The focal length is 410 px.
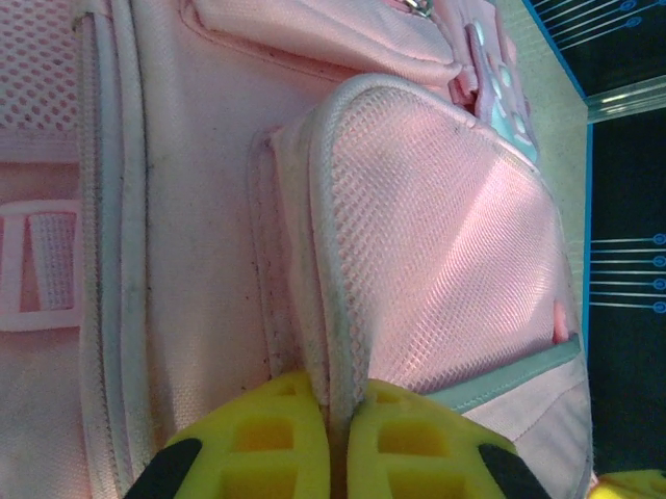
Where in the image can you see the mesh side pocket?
(437, 239)

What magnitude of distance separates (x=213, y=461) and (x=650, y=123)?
0.89m

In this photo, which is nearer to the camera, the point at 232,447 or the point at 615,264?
the point at 232,447

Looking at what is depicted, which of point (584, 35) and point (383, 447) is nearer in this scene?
point (383, 447)

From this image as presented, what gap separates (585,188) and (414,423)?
2.590 ft

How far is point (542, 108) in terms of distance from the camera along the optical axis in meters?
0.55

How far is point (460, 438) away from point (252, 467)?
0.106 feet

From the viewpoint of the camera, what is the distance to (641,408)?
2.020 feet

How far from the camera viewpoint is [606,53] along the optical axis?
0.64m

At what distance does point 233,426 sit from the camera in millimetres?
67

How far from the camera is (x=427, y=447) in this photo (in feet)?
0.23

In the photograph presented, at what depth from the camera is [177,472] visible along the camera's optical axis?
55mm

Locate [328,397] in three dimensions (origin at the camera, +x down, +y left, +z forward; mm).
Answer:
(28, 1, 75)

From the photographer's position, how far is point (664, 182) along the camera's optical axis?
2.173ft

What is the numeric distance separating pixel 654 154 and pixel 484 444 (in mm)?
833

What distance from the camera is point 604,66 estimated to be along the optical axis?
0.67 m

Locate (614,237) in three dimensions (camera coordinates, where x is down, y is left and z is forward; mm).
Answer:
(-20, -488, 695)

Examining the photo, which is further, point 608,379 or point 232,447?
point 608,379
